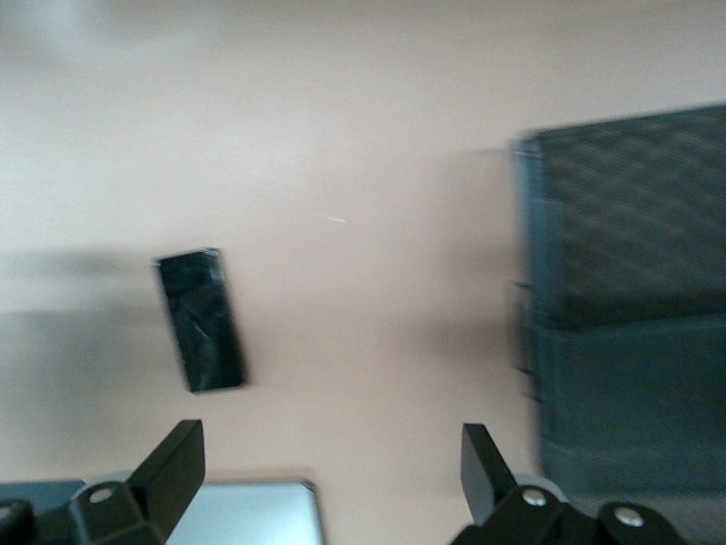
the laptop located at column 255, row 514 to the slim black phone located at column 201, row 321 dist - 24 centimetres
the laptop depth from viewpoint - 52 centimetres
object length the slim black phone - 16 centimetres
